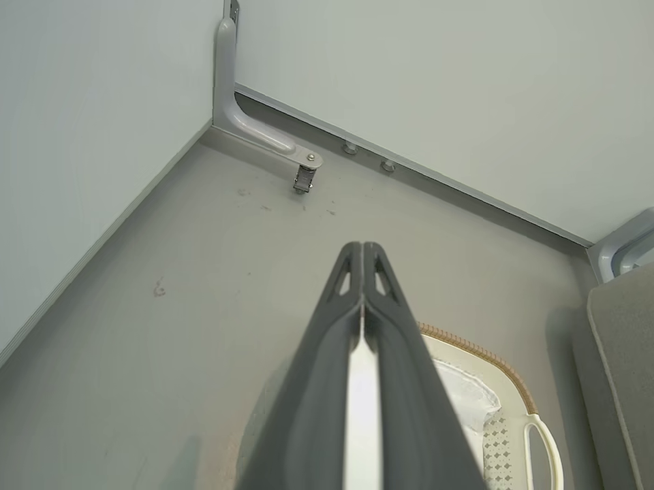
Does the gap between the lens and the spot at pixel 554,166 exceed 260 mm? yes
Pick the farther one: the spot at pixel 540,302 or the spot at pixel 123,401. spot at pixel 540,302
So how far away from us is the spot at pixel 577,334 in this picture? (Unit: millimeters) 587
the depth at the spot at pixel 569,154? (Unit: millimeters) 611
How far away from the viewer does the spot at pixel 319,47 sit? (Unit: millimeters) 577
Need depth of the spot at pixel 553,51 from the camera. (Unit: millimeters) 489
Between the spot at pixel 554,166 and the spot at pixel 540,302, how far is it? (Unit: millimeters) 298
